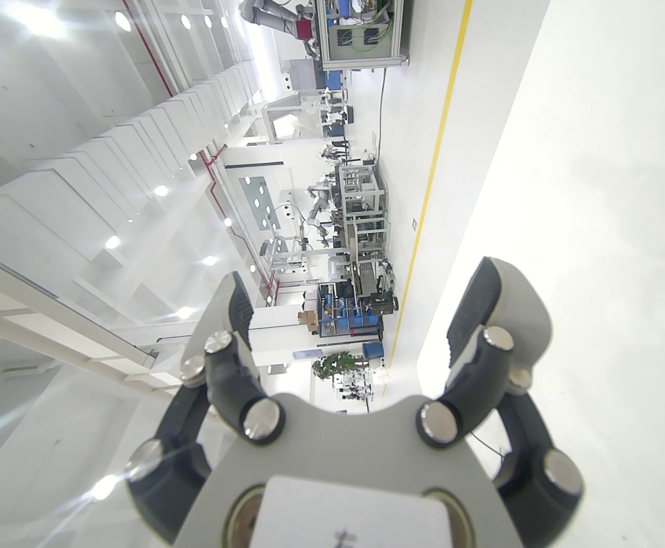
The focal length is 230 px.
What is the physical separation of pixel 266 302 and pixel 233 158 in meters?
3.963

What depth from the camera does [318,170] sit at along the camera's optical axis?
6017 millimetres

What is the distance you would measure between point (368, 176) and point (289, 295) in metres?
3.969

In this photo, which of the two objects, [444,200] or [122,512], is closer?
[444,200]

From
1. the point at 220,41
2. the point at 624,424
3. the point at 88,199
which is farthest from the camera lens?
the point at 220,41

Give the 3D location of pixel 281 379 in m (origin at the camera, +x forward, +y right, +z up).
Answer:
(6.654, -2.042, -3.572)

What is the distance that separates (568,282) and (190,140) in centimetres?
523.1

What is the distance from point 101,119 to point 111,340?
130.32 inches

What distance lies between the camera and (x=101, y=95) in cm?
317.5

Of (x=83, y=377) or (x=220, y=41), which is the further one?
(x=220, y=41)

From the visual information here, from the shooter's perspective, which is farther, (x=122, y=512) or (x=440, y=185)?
(x=122, y=512)

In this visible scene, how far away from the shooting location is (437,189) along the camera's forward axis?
211.6cm

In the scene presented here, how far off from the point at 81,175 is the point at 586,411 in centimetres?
456.7

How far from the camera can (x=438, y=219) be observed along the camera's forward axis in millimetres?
2150

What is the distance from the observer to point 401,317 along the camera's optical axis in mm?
3896

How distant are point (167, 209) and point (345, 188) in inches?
131.09

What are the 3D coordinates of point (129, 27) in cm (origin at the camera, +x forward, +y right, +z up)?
(337.7, -328.9, 338.1)

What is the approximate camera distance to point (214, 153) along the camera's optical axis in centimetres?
545.7

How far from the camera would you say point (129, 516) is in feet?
11.896

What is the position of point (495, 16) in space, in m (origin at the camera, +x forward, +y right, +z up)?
(1.223, 0.760, 1.272)

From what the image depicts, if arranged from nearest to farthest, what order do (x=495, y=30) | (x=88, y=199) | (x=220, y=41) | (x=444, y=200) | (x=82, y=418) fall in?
1. (x=495, y=30)
2. (x=444, y=200)
3. (x=88, y=199)
4. (x=82, y=418)
5. (x=220, y=41)

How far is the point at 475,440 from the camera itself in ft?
1.448

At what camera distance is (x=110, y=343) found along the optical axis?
366.0cm
